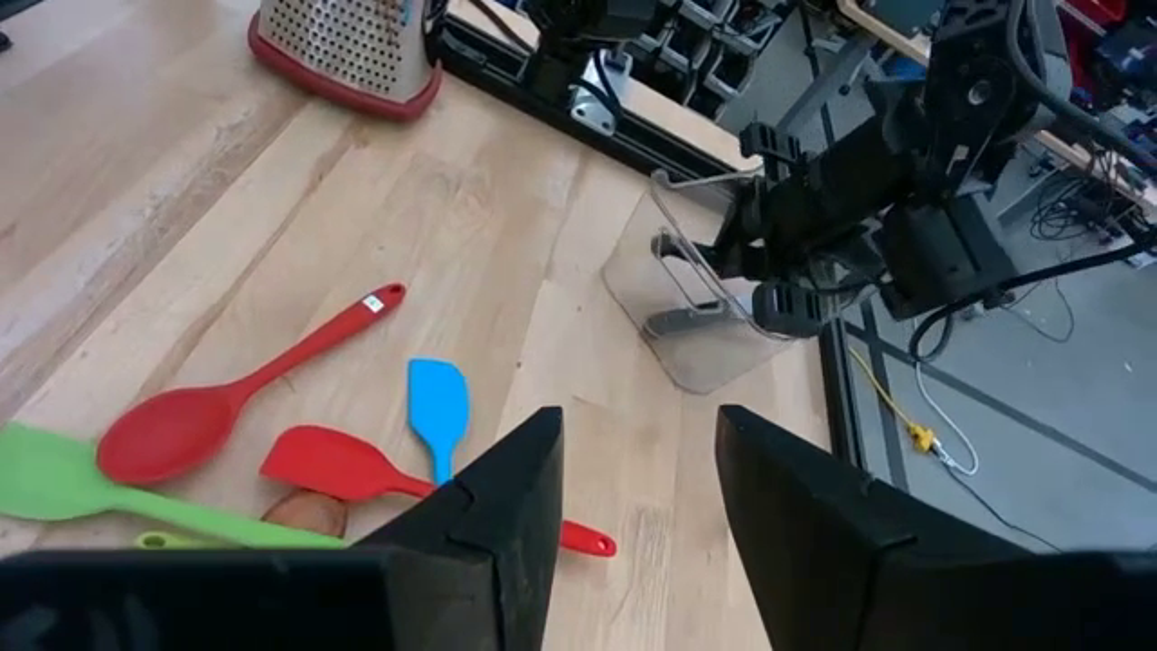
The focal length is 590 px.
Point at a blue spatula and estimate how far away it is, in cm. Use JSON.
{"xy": [436, 407], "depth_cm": 38.2}
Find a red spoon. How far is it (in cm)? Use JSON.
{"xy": [235, 398], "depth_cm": 32.0}
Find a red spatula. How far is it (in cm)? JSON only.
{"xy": [391, 474], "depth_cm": 33.1}
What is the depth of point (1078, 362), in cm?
308.1
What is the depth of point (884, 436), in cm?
202.5
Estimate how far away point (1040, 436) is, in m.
2.48
